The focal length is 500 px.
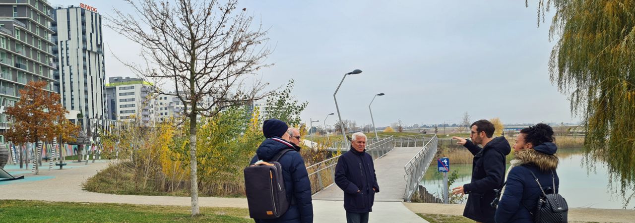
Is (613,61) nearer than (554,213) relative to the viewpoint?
No

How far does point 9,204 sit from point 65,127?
61.9 feet

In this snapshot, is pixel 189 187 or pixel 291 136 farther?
pixel 189 187

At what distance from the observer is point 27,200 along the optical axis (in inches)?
553

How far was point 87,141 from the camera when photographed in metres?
40.0

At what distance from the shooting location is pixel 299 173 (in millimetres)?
4238

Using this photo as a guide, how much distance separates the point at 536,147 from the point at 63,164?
3325 cm

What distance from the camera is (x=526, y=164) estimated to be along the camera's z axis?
12.8 ft

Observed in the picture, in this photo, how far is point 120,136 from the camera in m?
21.2

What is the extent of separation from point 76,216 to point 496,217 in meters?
8.62

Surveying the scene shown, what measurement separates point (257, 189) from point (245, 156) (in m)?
14.3

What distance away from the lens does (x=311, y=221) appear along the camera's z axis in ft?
14.1

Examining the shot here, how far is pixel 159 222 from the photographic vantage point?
30.2 ft

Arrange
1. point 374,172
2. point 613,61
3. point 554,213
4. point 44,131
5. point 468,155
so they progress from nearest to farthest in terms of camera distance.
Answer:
1. point 554,213
2. point 374,172
3. point 613,61
4. point 44,131
5. point 468,155

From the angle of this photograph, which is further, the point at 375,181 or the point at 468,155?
the point at 468,155

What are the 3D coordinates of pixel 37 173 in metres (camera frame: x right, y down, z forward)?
(-14.51, 3.21, 25.81)

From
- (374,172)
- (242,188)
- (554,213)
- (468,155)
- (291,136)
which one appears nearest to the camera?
(554,213)

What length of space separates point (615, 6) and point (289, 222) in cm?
1058

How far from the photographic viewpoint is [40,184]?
19.8m

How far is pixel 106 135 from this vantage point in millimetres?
25594

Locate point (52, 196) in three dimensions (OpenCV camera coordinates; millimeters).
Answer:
(-8260, 2655, 15523)

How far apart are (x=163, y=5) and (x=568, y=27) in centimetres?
976

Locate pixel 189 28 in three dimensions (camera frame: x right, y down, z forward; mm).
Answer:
(-2524, -1626, 9789)
